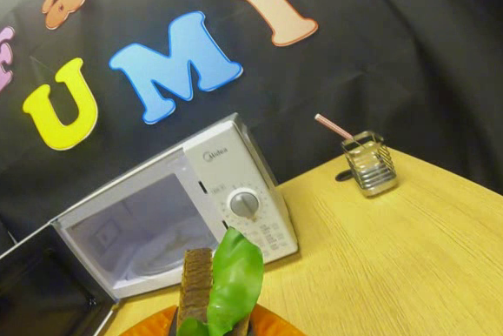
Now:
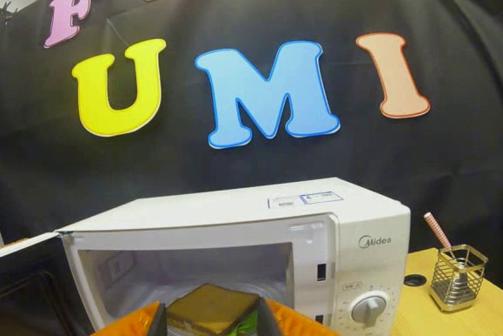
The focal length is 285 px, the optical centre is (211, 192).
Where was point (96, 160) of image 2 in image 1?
[72, 169]
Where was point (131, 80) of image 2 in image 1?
[69, 98]
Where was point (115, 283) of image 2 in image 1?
[108, 249]
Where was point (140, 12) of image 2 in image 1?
[52, 41]
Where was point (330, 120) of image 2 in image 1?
[233, 67]
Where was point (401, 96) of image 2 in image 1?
[287, 24]
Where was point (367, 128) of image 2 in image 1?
[268, 61]
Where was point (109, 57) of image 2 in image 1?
[45, 87]
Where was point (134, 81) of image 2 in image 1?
[71, 98]
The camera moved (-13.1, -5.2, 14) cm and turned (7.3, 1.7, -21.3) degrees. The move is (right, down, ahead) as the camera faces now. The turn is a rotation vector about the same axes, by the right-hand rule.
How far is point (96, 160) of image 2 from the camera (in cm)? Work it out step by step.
Match in image 1: (72, 169)
Lens distortion: too large to triangulate
Depth ≈ 75.4 cm
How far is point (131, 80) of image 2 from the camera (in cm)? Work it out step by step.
Match in image 1: (69, 98)
Lens distortion: too large to triangulate
Depth ≈ 71.9 cm
